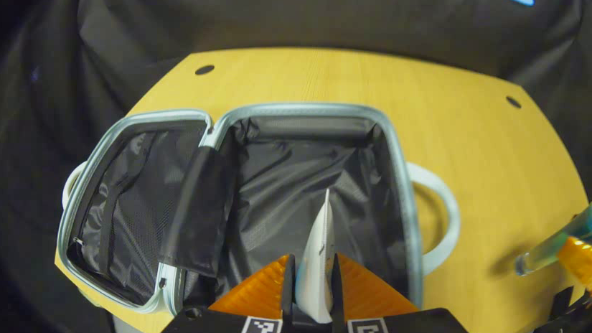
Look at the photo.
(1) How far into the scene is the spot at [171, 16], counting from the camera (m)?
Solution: 0.422 m
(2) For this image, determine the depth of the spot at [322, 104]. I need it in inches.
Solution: 11.4 in
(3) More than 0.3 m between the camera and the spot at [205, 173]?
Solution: no
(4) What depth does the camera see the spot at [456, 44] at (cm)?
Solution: 40.9 cm
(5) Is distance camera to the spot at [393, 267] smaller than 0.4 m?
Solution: yes
